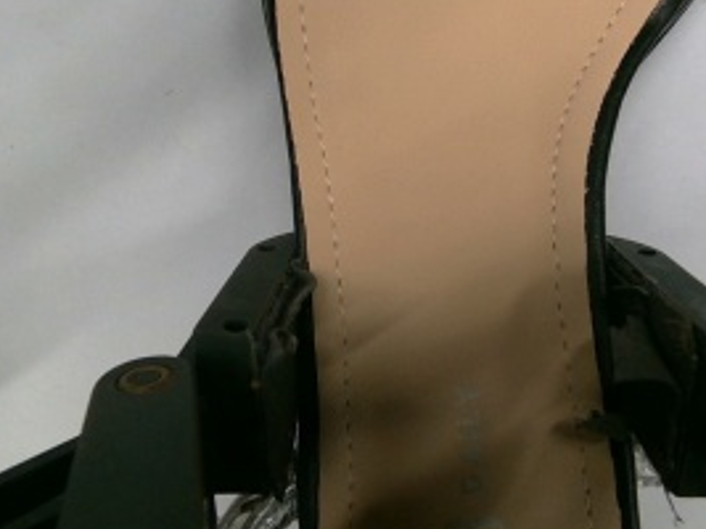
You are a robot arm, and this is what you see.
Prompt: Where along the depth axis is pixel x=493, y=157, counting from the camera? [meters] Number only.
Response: 0.080

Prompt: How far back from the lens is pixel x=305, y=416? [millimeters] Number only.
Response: 84

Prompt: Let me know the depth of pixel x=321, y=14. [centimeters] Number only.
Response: 8.0

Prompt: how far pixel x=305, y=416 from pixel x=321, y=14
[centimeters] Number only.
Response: 5.7

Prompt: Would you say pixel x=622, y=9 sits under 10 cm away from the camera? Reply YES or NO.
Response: YES

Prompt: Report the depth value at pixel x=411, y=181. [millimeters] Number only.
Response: 81

